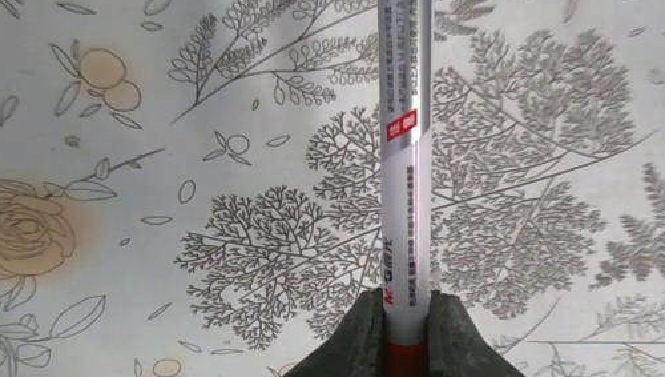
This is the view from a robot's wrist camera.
the surface at (294, 96) depth estimate:
161 mm.
distance camera to the surface at (51, 200):
163 mm.
the surface at (150, 3)/the surface at (585, 96) closer to camera:
The surface at (150, 3).
the surface at (408, 195) vs the surface at (504, 217) farther:
The surface at (504, 217).
